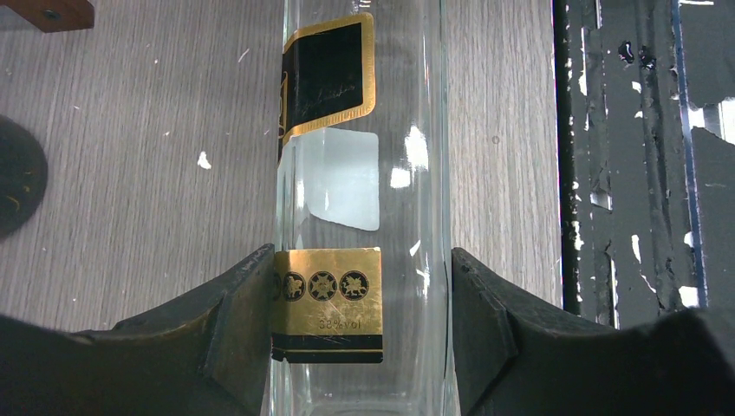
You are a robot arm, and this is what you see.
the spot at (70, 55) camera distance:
21.5 centimeters
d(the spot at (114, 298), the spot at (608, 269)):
25.4 centimeters
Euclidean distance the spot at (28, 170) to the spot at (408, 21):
21.8 centimeters
